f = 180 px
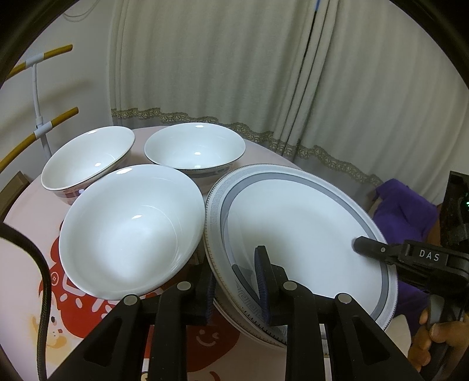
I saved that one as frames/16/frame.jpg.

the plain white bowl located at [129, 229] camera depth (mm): 192
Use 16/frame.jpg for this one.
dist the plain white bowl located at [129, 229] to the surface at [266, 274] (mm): 169
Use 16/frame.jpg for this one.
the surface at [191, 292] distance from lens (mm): 78
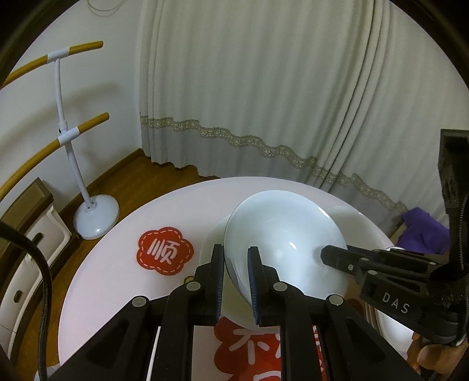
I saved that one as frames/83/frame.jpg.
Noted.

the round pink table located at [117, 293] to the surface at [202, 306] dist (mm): 211
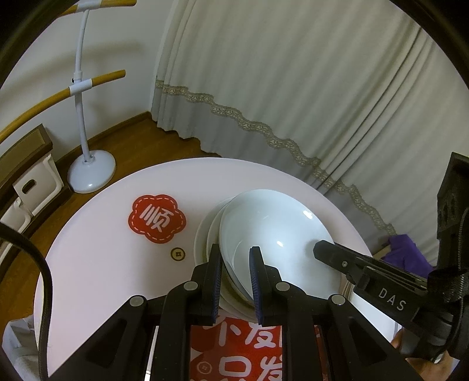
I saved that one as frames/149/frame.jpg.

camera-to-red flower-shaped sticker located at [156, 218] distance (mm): 270
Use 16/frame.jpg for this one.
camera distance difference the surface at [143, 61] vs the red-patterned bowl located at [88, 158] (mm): 778
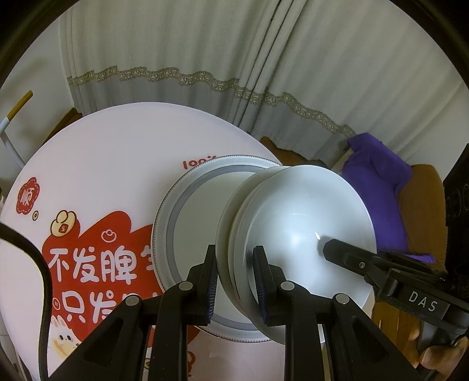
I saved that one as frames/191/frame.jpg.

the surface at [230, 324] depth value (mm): 159
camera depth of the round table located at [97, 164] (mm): 257
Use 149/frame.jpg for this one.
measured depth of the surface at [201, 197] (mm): 327
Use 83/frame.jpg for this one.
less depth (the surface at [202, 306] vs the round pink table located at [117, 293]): surface at [202, 306]
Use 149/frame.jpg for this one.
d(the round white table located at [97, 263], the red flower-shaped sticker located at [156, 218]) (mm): 117
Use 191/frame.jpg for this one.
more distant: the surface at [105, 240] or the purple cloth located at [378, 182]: purple cloth located at [378, 182]
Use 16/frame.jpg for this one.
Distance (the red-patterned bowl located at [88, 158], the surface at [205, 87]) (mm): 1018
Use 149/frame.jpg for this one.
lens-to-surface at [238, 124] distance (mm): 1222
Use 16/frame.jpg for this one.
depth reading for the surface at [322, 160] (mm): 935
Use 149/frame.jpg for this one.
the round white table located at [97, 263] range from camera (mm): 194
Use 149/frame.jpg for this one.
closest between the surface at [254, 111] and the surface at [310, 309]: surface at [310, 309]
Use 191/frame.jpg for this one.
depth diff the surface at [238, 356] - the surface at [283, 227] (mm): 34
